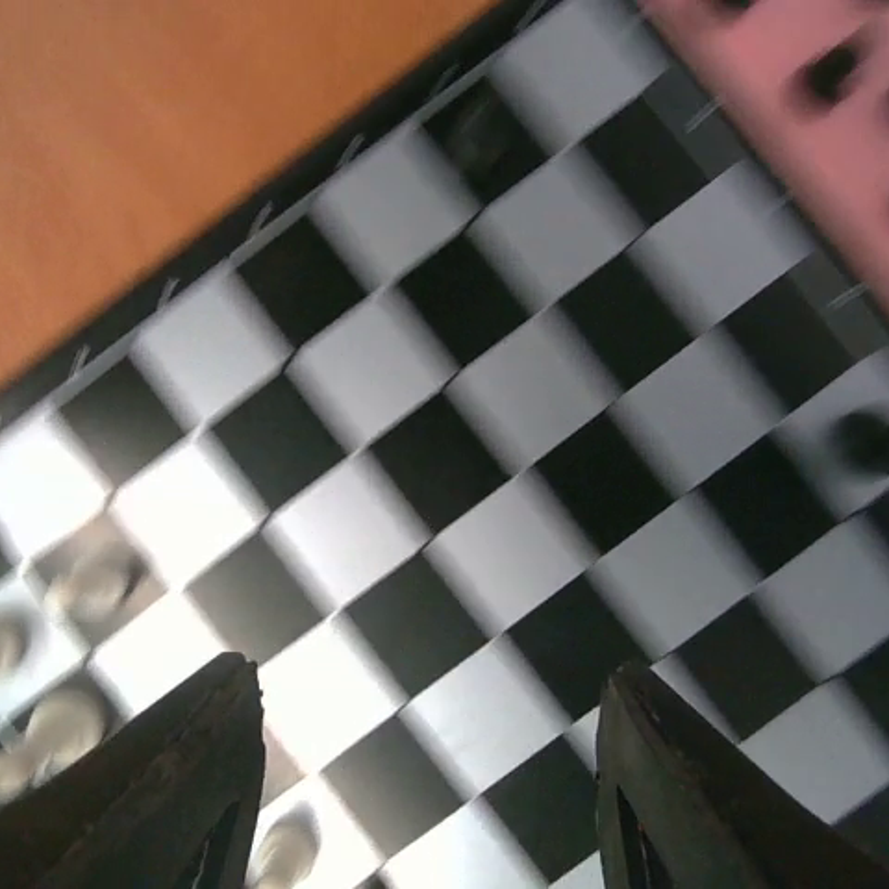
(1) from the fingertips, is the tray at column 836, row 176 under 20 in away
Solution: yes
